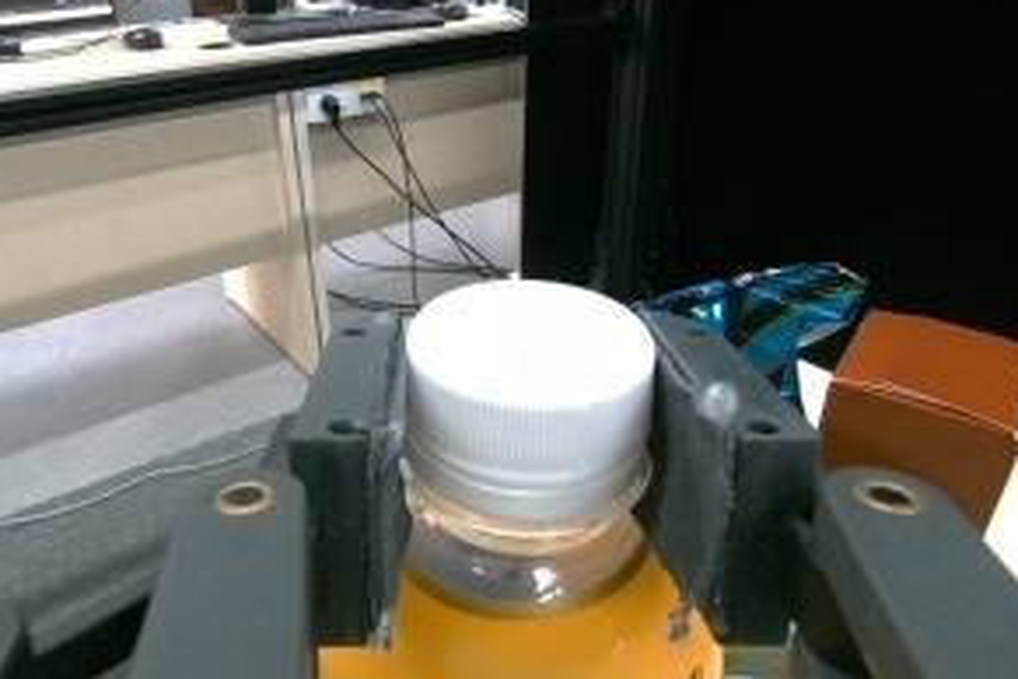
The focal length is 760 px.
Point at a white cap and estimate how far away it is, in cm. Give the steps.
Location: (526, 348)
Edges: (407, 400), (648, 400)
Apparent size = 648 - 407 = 241 px
Physical size ≈ 2.7 cm
Depth = focal length × physical size / apparent size = 760 × 2.7 / 241 = 8.5 cm
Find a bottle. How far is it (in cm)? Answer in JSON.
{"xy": [554, 642], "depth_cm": 8.0}
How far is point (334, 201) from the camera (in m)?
1.585
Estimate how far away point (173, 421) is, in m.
1.598
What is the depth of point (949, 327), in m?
0.248
